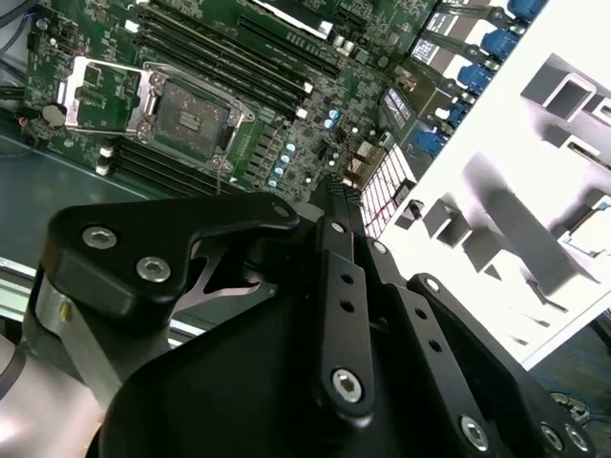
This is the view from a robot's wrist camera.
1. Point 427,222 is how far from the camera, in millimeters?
391mm or so.
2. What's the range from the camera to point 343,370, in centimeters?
It's about 6.6cm away.
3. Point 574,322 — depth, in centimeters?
48.7cm.
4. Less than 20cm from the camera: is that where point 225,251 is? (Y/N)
Y
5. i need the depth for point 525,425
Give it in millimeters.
Looks like 77mm.
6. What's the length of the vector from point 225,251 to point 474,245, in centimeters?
approx 37.5cm
